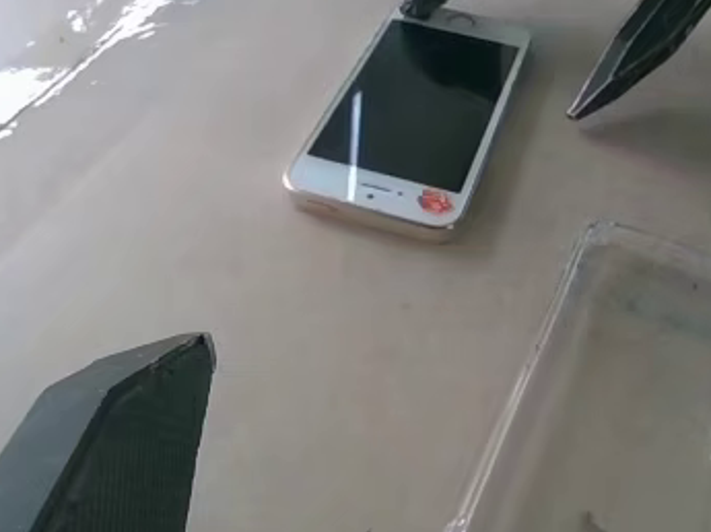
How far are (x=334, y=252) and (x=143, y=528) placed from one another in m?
0.161

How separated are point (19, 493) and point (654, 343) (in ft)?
0.599

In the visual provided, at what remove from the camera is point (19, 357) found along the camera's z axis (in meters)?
0.207

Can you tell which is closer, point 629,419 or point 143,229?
point 629,419

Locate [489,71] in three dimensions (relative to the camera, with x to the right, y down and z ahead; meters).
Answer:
(0.048, -0.069, 0.289)

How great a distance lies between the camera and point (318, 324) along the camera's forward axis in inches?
8.52

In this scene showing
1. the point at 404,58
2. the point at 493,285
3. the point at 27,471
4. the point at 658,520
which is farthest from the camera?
the point at 404,58

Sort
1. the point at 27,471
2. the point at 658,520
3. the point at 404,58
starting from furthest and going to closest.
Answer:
the point at 404,58 > the point at 658,520 > the point at 27,471

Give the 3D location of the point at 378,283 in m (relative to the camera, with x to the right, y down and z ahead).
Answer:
(0.007, 0.005, 0.228)

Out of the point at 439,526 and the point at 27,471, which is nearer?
the point at 27,471

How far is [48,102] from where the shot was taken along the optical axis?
27.7 cm

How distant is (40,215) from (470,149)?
13.1cm

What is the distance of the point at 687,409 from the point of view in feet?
0.645

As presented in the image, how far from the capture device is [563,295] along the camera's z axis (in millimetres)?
226

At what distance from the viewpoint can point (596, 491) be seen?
0.593 ft

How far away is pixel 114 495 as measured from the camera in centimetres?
7.2

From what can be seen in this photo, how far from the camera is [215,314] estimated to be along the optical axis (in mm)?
219

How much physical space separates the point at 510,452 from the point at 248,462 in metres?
0.062

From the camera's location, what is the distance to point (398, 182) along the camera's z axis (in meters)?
0.250

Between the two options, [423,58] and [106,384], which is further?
[423,58]

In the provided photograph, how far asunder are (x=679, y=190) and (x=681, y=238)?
21mm

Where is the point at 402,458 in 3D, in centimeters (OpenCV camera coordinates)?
(1.1, 4.5, 18.9)

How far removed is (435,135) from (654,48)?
0.254 ft
